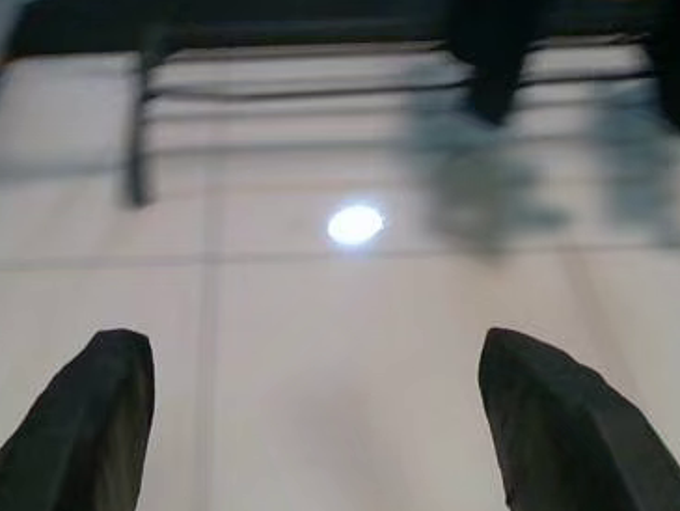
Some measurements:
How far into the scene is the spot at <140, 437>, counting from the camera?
0.094 metres
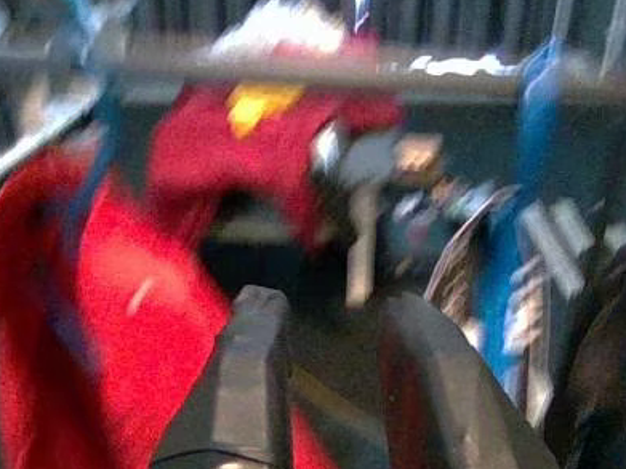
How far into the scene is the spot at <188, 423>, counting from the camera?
0.072 metres
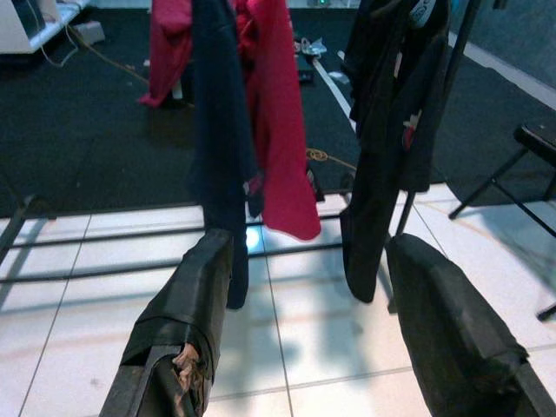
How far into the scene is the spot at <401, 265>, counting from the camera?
0.093 metres
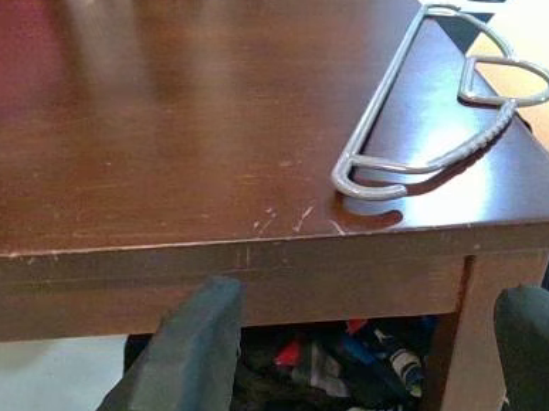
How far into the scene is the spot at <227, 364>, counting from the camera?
0.089 metres
